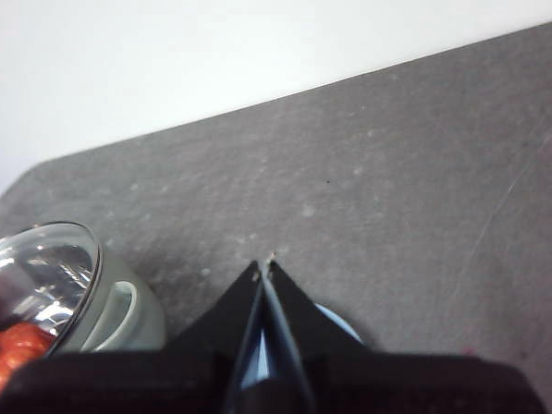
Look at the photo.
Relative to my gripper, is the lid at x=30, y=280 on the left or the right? left
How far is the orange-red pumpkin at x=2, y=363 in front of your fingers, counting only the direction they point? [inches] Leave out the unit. 6.6
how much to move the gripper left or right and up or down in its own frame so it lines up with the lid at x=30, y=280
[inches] left by 9.9, down by 7.2
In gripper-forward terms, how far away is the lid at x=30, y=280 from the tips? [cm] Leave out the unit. 27.4
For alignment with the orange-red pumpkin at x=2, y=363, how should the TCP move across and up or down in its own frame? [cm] left by 22.5, down by 19.7
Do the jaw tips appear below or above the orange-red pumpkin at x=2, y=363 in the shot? above
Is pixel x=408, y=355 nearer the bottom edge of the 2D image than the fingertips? yes
